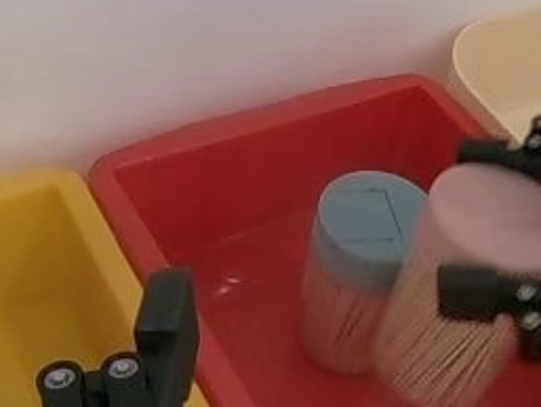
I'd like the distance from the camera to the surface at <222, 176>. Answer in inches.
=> 15.8 in
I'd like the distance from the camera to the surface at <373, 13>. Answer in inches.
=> 16.4 in
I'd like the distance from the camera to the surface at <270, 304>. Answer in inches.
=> 15.9 in
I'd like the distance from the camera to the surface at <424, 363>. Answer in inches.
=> 12.0 in
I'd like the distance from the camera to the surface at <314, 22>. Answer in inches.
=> 15.8 in
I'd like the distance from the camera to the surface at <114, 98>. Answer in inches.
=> 14.6 in
